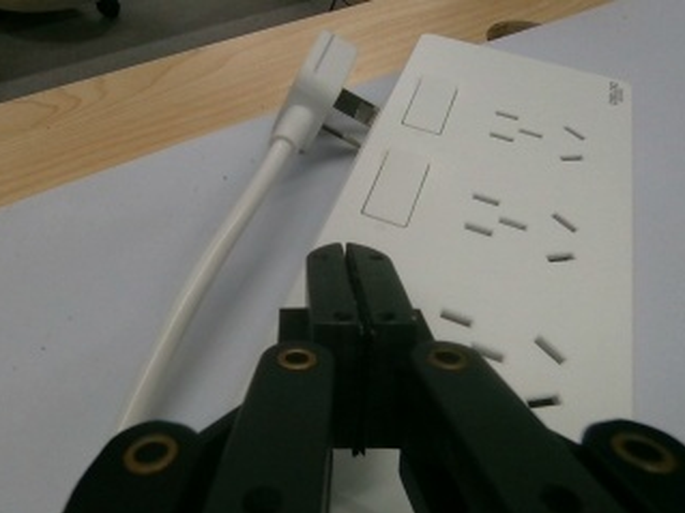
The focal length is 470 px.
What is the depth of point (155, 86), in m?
0.247
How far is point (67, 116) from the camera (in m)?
0.232
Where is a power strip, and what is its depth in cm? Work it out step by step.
Position in the image: (488, 194)
Edges: (364, 144), (631, 277)
Size in pixels = √((631 - 364)² + (277 - 144)²) = 298 px
Actual size ≈ 8.6 cm
Depth = focal length × actual size / size in pixels = 470 × 8.6 / 298 = 13.6 cm
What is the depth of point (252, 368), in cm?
13.3
